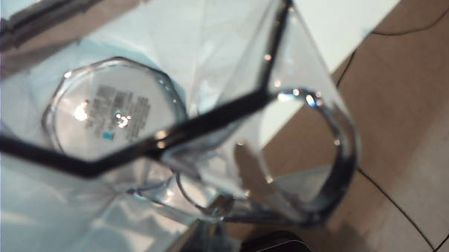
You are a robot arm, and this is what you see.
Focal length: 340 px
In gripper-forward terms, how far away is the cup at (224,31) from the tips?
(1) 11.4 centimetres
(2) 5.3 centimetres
1
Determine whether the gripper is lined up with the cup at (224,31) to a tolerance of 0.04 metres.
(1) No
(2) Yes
2
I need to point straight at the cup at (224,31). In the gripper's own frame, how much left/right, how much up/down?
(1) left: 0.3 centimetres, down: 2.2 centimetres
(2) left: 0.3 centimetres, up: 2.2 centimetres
2
